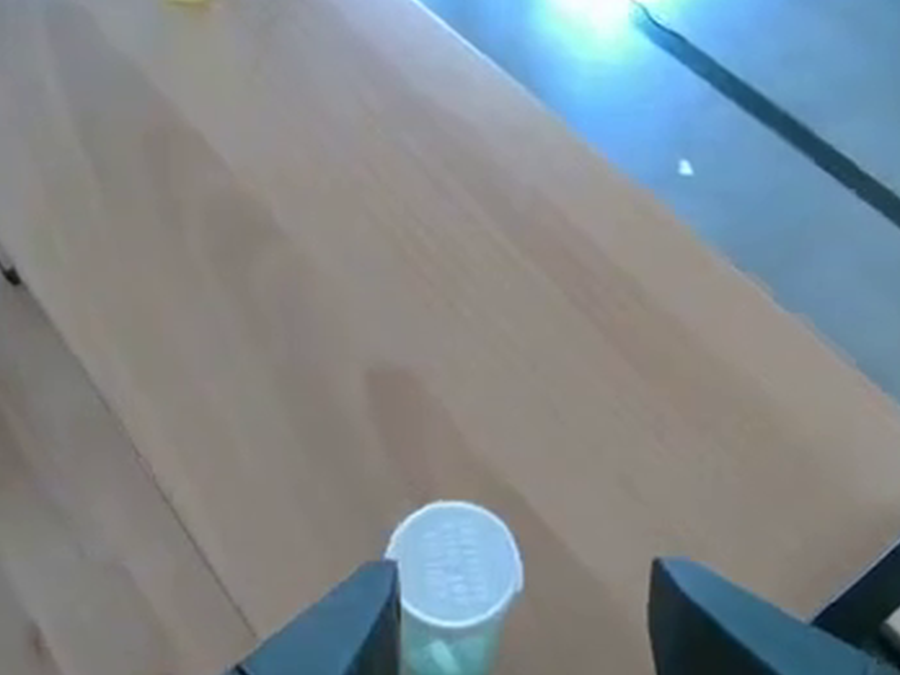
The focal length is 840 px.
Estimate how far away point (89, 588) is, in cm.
37.3
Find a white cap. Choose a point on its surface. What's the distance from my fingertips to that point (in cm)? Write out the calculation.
Where the fingertips would meet: pixel (537, 594), depth ≈ 10.9 cm
White cap: pixel (451, 549), depth ≈ 16.5 cm
Forward = object depth - fingertip depth = 16.5 - 10.9 = 5.6 cm
Right of the fingertips ≈ -1.1 cm
Down from the fingertips ≈ 0.1 cm
Straight-line distance = √(forward² + right² + down²) = √(5.6² + (-1.1)² + 0.1²) = 5.7 cm
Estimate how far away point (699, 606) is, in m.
0.089
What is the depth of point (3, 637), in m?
0.360
